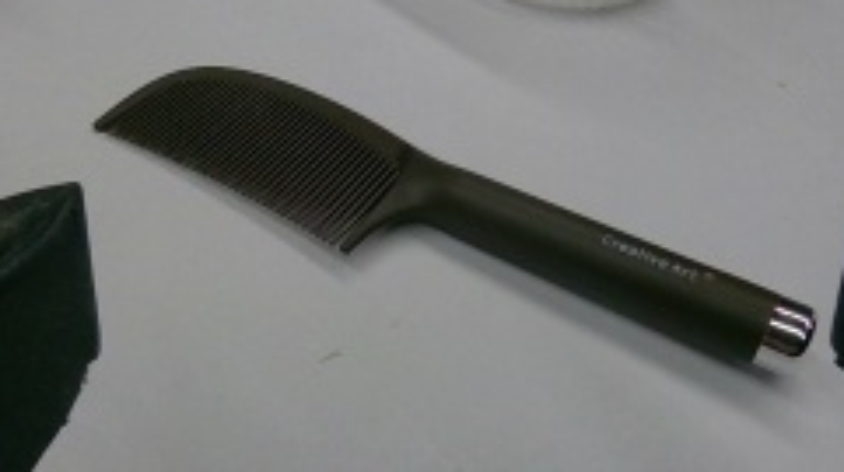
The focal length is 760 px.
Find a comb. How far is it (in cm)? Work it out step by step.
Position in the image: (257, 134)
Opposite edges: (141, 91), (754, 357)
Span in the image = √((754 - 141)² + (357 - 91)²) = 668 px
Real span ≈ 20.5 cm
Depth = focal length · real span / span in the image = 760 · 20.5 / 668 = 23.3 cm
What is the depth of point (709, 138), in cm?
27.0
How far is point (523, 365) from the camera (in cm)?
19.1
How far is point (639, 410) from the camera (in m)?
0.183
